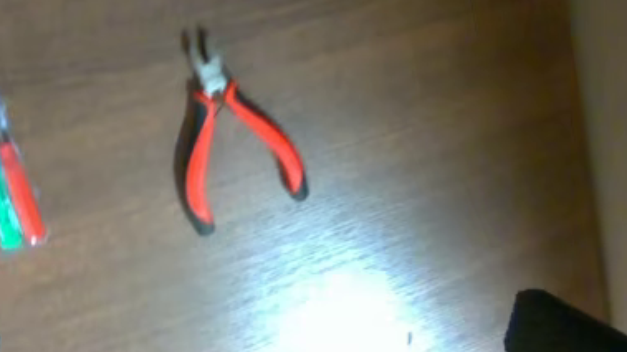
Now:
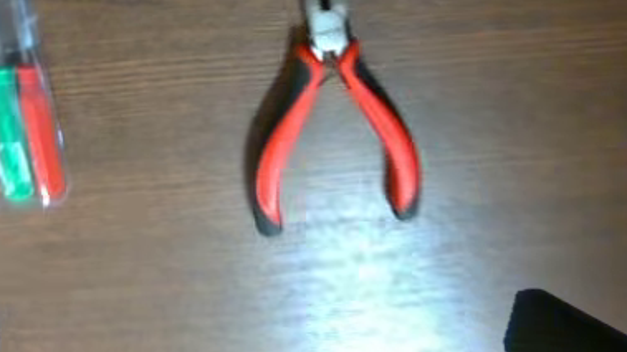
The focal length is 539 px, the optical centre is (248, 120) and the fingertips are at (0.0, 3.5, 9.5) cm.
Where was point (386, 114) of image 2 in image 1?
[267, 127]
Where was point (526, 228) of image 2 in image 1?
[392, 190]
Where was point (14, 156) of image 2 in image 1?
[4, 211]
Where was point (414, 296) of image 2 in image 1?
[327, 262]
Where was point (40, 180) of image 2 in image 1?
[26, 227]
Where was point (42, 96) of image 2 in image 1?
[18, 163]
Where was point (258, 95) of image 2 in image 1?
[175, 133]
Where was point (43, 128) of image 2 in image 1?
[23, 185]
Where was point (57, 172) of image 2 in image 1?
[37, 219]
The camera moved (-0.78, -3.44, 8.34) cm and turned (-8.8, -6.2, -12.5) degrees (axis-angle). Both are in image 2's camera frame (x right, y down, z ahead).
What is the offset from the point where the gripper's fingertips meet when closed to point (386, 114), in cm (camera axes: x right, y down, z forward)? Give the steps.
Same point in image 1: (267, 127)
Lens distortion: small
With the camera's turn undone = (267, 127) rotated by (8.8, 6.2, 12.5) degrees = (333, 54)
Shift in y = 54 - 114 = -60 px
Pixels from centre = 54 - 120 = -66 px
Depth = (focal length * move down - pixels from centre * move ahead) / shift = (539 * (-3.44) - (-66) * 8.34) / (-60) = (-1854.16 - (-550.44)) / (-60) = -1303.72 / (-60) = 21.7 cm
Right of the camera = (x - centre x) * depth / focal length = (386 - 248) * 21.7 / 539 = 5.6 cm
Down from the camera = (y - centre y) * depth / focal length = (114 - 120) * 21.7 / 539 = -0.2 cm
From the fingertips = (right, down, depth) - fingertips = (5.6, -0.2, 21.7) - (0.0, 3.5, 9.5) = (5.6, -3.7, 12.2) cm
Is that point where the fingertips would close? no
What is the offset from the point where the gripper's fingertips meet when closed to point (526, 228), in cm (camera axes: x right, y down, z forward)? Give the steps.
Same point in image 1: (392, 190)
Lens distortion: small
With the camera's turn undone = (392, 190) rotated by (8.8, 6.2, 12.5) degrees = (444, 145)
Shift in y = 145 - 228 = -83 px
Pixels from centre = 145 - 120 = 25 px
Depth = (focal length * move down - pixels from centre * move ahead) / shift = (539 * (-3.44) - 25 * 8.34) / (-83) = (-1854.16 - 208.5) / (-83) = -2062.66 / (-83) = 24.9 cm
Right of the camera ~ 13.0 cm
Down from the camera ~ 5.1 cm
From the fingertips = (right, down, depth) - fingertips = (13.0, 5.1, 24.9) - (0.0, 3.5, 9.5) = (13.0, 1.6, 15.4) cm
Is that point where the fingertips would close? no
